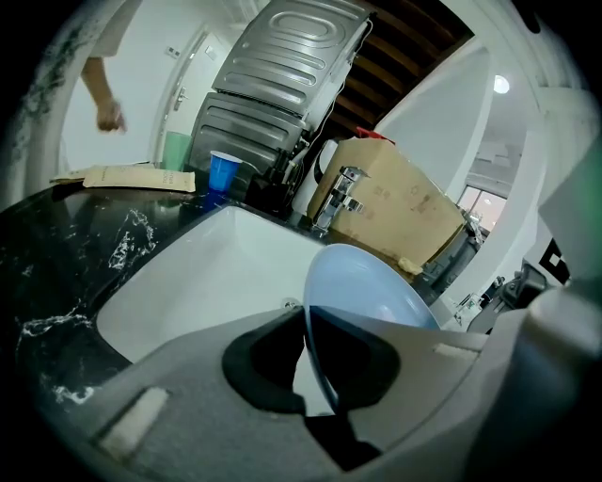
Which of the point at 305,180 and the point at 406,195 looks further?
the point at 305,180

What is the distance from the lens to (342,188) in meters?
0.324

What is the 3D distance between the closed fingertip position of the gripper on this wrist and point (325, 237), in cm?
25.5

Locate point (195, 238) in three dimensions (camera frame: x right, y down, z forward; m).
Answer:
(-0.163, 0.003, 0.183)

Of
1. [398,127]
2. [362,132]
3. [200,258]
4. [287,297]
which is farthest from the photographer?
[398,127]

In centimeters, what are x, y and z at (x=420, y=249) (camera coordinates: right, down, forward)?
(47.0, 5.2, 47.2)

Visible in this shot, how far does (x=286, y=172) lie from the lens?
589 mm

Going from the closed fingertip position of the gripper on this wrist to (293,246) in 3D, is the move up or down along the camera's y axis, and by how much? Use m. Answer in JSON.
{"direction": "up", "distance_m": 0.031}

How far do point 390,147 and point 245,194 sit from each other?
39.0cm

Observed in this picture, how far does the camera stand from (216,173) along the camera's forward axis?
25.8 cm

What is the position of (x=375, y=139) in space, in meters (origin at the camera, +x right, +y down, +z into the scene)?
(0.209, -0.281, 0.336)

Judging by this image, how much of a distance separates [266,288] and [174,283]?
197 millimetres

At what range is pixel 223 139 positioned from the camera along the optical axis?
50.4cm

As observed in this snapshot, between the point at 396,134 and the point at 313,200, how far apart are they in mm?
1359

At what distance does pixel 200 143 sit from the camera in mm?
498

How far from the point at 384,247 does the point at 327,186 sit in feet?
1.103

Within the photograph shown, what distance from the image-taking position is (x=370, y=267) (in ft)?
0.581

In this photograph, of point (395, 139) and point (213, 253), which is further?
point (395, 139)

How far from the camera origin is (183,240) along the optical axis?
0.514 ft

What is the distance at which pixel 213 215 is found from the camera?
0.725 feet

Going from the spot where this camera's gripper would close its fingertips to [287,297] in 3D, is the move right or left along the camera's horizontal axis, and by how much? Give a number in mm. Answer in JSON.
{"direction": "left", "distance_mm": 47}

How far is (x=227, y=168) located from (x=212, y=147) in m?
0.446

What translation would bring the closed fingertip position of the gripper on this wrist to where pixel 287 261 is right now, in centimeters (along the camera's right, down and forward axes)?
(-4.8, 0.8, 24.0)

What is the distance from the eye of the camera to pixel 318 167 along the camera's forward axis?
1185 millimetres

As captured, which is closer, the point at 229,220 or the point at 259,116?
the point at 229,220

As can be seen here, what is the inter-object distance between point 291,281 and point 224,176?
0.301 metres

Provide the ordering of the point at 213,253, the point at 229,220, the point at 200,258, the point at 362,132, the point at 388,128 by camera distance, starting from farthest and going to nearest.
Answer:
the point at 388,128 → the point at 362,132 → the point at 229,220 → the point at 213,253 → the point at 200,258
